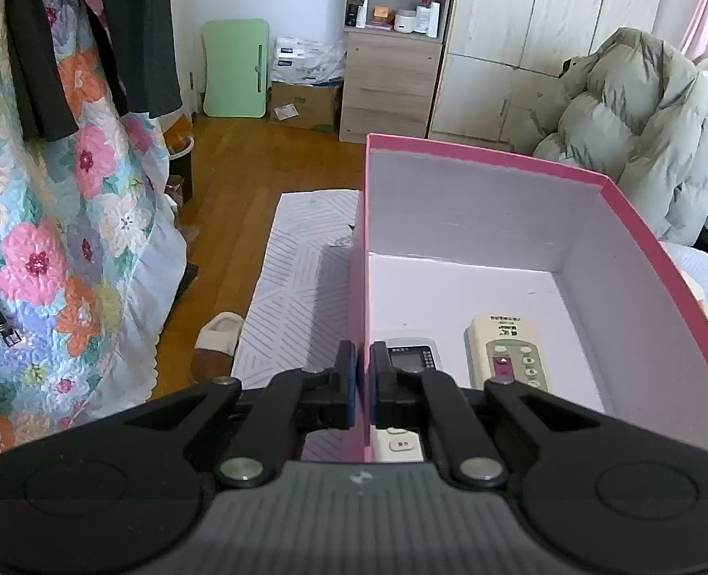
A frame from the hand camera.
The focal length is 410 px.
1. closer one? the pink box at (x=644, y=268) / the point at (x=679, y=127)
That's the pink box at (x=644, y=268).
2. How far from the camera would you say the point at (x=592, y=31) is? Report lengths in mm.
The point at (x=592, y=31) sits about 1510 mm away.
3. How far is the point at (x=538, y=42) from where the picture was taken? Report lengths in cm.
159.8 cm, roughly.
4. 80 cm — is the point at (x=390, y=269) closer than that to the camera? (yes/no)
Yes
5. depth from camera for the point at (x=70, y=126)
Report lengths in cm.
Roughly 59.8 cm.
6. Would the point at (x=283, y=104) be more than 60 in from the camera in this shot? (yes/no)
Yes
